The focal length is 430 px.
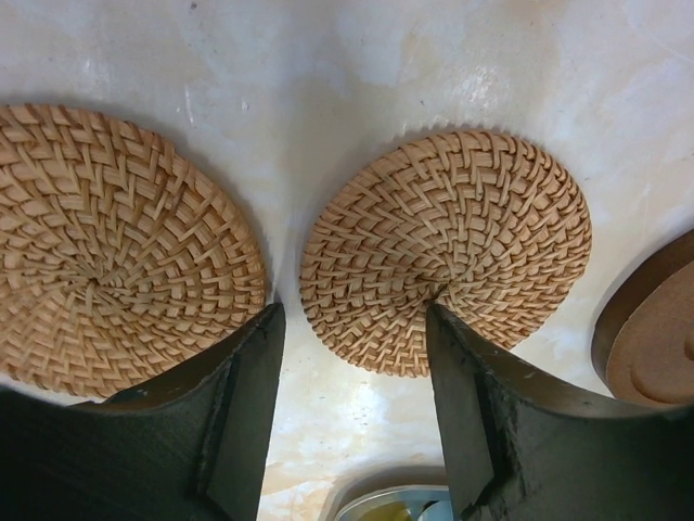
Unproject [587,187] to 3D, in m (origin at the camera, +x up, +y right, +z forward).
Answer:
(0.024, 0.076, 0.136)

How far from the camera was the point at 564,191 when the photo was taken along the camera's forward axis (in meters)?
0.132

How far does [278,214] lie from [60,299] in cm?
7.6

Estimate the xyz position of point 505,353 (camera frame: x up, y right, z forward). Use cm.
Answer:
(-2.2, 3.6, 9.9)

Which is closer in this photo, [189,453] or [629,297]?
[189,453]

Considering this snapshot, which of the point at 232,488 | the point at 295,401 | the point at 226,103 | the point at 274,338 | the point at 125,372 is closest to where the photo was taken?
the point at 232,488

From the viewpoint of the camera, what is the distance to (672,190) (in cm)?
14.0

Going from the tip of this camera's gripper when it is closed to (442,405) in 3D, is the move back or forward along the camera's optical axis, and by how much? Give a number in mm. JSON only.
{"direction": "back", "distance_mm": 30}

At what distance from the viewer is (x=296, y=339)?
0.526ft

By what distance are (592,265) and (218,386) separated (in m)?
0.138

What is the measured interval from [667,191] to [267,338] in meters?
0.139

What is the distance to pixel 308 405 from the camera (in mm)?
184

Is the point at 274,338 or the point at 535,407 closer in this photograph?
the point at 535,407

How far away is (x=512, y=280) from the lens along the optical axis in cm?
14.9

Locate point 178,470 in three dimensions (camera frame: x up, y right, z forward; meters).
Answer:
(-0.032, -0.026, 0.063)

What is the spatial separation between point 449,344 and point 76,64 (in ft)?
0.381

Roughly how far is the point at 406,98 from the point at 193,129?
0.058 metres

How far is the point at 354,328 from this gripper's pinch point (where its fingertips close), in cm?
0.8

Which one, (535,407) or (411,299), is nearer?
(535,407)

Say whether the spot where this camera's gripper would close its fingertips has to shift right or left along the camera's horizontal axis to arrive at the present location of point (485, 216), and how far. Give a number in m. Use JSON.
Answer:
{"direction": "right", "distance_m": 0.041}

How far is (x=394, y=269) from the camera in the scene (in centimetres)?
14.3

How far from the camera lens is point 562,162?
13.0cm

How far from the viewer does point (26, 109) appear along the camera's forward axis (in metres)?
0.102

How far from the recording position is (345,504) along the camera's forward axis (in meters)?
0.227

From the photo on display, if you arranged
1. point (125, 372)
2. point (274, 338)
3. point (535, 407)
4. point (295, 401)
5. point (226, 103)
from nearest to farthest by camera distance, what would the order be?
point (535, 407) → point (226, 103) → point (274, 338) → point (125, 372) → point (295, 401)

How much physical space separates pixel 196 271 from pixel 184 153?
3.8 centimetres

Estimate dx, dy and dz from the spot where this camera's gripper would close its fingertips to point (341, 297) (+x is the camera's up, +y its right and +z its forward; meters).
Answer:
(0.006, -0.005, -0.002)
